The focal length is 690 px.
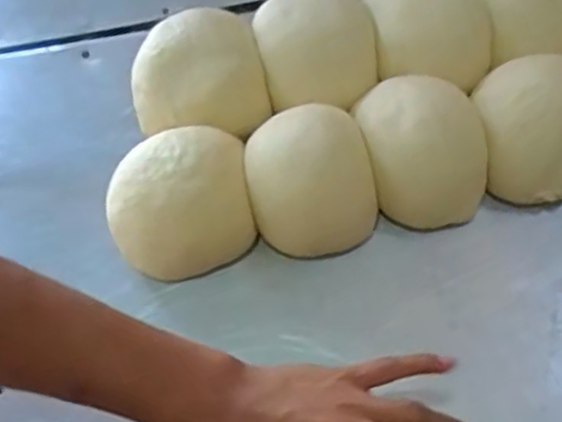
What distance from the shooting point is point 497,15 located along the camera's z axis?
0.563m

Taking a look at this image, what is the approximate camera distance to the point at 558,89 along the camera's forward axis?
1.633 feet

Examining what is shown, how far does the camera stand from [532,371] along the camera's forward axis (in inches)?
18.82

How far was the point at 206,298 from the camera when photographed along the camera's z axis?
51.7 cm

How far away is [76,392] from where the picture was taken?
0.356 m

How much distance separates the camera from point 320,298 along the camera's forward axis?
51.8cm

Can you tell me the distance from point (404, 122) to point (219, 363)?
23.4cm

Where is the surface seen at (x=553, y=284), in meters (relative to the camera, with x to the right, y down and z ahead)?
(0.207, 0.056, 0.503)

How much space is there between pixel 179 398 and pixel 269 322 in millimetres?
159

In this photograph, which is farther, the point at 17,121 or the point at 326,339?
the point at 17,121

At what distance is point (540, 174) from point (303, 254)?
19.1 cm

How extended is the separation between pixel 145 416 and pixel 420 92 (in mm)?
301

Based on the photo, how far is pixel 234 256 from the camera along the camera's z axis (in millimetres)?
526

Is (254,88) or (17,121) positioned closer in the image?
(254,88)

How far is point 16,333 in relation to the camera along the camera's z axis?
1.120 feet

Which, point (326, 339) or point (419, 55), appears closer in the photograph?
point (326, 339)

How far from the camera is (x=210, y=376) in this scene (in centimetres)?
36.4

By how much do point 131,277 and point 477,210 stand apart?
0.272 metres

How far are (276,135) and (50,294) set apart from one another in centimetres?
22.5

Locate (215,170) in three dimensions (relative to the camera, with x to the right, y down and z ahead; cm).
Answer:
(-4.6, -2.7, 50.3)

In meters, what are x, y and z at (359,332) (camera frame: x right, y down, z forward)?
(0.059, 0.091, 0.503)
